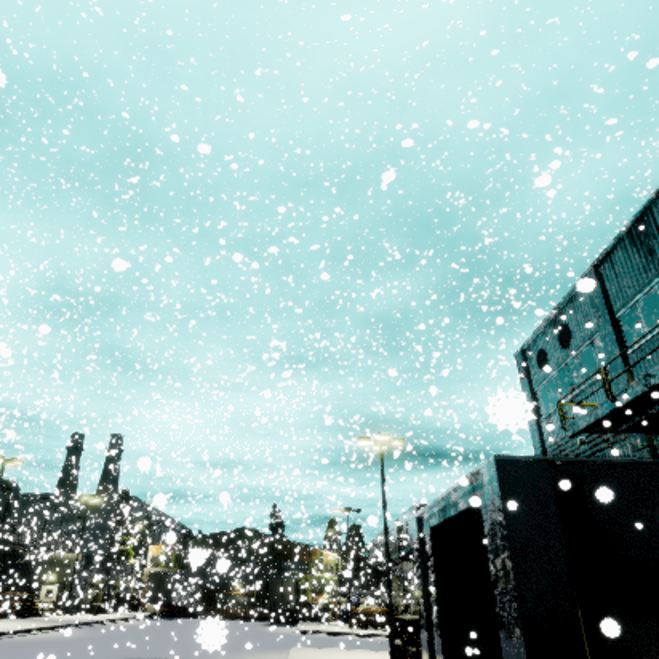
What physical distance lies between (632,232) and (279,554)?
57.5 m

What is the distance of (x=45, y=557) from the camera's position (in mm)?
14624

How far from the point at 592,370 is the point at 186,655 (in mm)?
22062

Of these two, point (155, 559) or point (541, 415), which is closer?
point (541, 415)

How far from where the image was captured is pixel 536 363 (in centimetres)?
2814

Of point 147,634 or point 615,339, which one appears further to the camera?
point 147,634

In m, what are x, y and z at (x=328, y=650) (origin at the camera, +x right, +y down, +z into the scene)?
(-0.24, 16.29, 26.15)

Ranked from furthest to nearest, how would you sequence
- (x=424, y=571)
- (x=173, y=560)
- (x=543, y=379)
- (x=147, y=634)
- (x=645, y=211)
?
(x=173, y=560) > (x=147, y=634) > (x=543, y=379) > (x=645, y=211) > (x=424, y=571)

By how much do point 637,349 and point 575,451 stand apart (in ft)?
20.9

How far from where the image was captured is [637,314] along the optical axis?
20.2 m

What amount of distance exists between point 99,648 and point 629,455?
24527 millimetres

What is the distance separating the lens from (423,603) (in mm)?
16411

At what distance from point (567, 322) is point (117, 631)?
1332 inches

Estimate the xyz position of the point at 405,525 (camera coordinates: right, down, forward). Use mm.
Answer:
(7845, 21590, 57709)

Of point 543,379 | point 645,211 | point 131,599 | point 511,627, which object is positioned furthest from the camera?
point 131,599

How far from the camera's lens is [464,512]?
1300 centimetres

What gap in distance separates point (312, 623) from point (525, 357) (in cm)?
3879

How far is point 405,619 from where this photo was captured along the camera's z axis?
67.9ft

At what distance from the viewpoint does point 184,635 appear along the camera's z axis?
32.8 meters

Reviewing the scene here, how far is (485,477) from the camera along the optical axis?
35.8 feet

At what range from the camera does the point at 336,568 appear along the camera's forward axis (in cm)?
6388

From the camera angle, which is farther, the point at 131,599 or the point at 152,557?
the point at 152,557

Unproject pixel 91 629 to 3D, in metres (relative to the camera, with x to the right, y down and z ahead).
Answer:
(-16.48, 20.69, 33.41)
